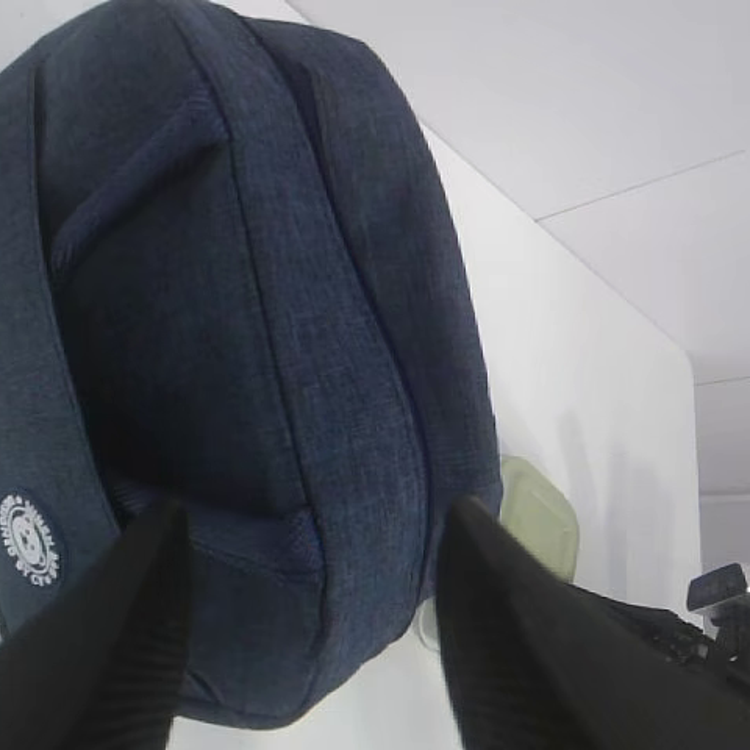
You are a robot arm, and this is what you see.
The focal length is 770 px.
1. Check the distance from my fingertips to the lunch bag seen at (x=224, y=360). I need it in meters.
0.089 meters
